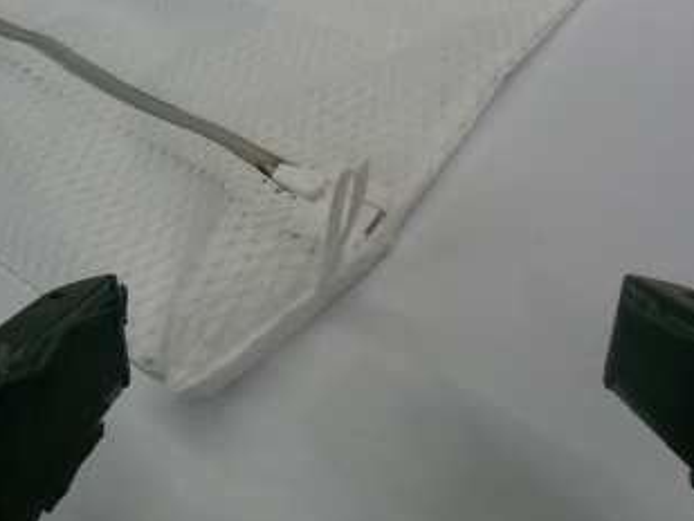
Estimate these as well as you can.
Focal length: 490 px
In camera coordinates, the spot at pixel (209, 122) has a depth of 189 mm.
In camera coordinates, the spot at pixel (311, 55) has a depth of 211 mm.
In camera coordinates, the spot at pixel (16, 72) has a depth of 216 mm.
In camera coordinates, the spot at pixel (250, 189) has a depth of 169 mm.
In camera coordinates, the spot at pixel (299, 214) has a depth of 163 mm.
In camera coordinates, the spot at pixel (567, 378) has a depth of 141 mm.
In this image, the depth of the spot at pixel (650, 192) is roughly 171 mm.
